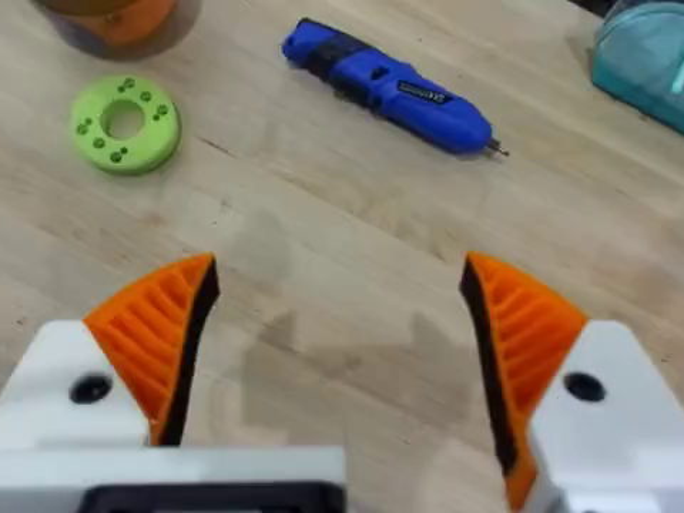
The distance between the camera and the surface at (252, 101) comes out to 494 millimeters.
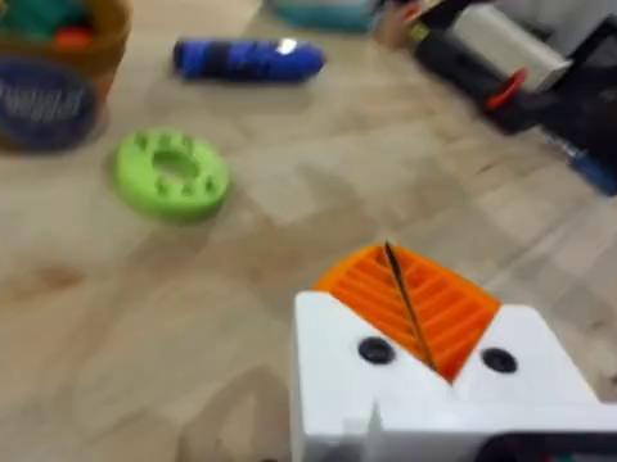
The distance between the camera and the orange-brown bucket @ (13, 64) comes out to 263 millimeters.
